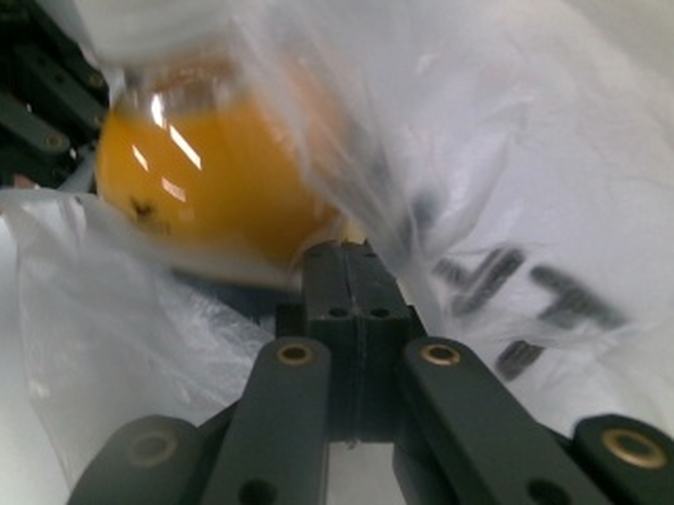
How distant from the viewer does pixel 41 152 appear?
0.139 metres

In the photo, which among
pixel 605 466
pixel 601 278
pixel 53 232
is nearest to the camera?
pixel 605 466

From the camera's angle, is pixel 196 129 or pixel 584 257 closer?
pixel 196 129

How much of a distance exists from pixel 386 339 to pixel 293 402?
25 millimetres

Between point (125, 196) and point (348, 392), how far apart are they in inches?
2.13

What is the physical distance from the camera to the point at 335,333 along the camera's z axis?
80 mm

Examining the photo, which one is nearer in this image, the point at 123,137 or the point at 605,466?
the point at 605,466

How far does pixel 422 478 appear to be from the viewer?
0.065 m

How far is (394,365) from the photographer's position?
80 mm

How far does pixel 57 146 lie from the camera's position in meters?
0.143

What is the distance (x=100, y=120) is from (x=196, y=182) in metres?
0.093

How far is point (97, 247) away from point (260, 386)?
3.50 inches

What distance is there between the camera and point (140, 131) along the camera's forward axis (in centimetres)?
8.1

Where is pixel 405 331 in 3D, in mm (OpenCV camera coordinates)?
(12, 14, 81)

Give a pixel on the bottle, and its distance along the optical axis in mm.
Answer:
[215,198], 91 mm

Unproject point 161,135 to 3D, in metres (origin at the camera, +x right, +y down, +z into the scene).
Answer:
(-0.032, -0.021, 0.081)

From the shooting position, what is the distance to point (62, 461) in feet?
0.532

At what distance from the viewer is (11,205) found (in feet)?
0.446
